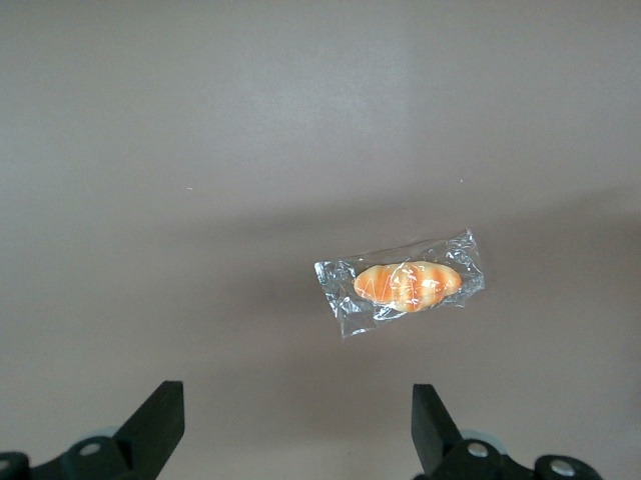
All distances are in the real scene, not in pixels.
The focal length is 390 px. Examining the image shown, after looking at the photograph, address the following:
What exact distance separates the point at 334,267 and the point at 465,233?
172 mm

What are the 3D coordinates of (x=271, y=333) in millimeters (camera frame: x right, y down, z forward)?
(-69, 119, 523)

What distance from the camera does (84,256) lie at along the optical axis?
49.7 centimetres

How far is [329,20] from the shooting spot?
43.7 cm

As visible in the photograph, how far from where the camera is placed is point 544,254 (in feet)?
1.647

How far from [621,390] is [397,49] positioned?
55.9 centimetres

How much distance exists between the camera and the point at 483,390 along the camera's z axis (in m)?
0.547

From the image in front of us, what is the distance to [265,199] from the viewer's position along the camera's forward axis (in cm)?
48.3

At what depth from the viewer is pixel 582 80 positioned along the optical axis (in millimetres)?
453

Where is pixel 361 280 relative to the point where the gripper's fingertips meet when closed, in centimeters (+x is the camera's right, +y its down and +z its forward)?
(5.9, -0.9, 32.3)

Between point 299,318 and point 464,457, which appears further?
point 299,318

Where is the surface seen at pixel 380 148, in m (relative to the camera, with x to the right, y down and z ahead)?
(0.069, -0.118, 0.470)

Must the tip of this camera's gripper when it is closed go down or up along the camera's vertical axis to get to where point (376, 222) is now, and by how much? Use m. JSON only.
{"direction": "up", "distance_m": 0.081}

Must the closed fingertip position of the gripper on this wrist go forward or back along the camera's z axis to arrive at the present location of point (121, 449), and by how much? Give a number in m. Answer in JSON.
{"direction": "back", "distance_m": 0.055}

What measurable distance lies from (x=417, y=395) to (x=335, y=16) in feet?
1.414

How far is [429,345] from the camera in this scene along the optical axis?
52.9cm

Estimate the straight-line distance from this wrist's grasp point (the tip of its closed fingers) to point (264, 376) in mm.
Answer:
402

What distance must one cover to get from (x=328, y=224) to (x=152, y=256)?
229 mm

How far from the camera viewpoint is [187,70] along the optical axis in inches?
17.59

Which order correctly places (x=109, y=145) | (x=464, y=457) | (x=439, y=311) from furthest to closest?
(x=439, y=311)
(x=109, y=145)
(x=464, y=457)

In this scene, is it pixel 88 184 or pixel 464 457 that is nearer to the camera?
pixel 464 457

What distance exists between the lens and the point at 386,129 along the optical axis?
46.5cm

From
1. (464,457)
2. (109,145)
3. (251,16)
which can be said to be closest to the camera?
(464,457)

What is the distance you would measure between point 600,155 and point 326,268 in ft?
1.198

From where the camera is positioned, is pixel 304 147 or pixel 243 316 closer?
pixel 304 147

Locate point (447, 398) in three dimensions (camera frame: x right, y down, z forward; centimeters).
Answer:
(17.6, 21.7, 54.8)

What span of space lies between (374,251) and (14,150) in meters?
0.455
